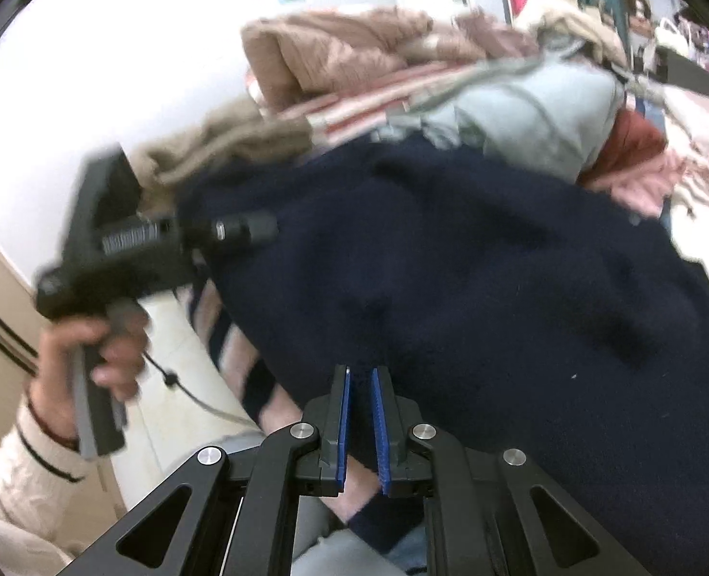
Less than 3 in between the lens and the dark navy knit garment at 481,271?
no
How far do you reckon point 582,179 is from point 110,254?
14.9 in
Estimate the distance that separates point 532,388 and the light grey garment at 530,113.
9.7 in
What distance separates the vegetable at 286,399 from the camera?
This photo doesn't show any vegetable.
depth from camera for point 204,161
10.4 in
